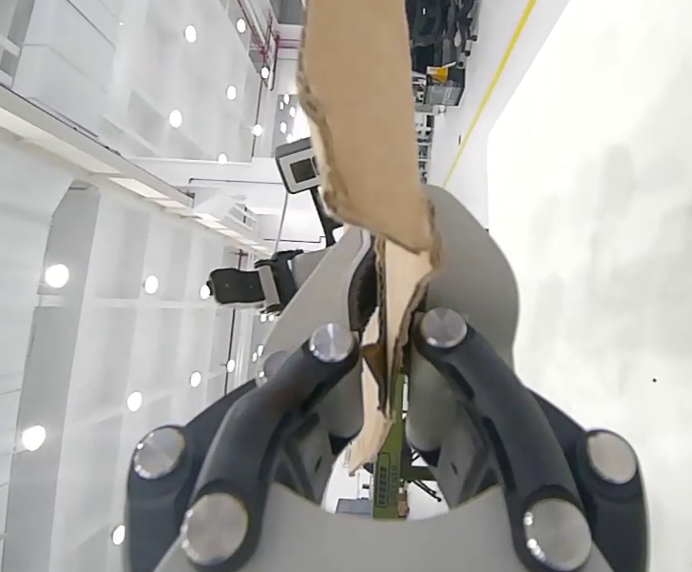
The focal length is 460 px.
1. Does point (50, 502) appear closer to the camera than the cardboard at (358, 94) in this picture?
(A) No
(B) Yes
(A) No
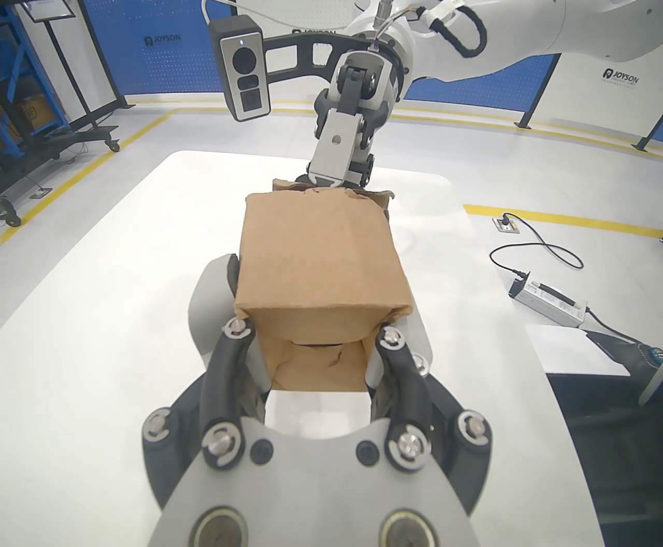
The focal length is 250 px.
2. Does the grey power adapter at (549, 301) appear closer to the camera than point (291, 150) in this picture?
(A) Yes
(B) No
(A) Yes
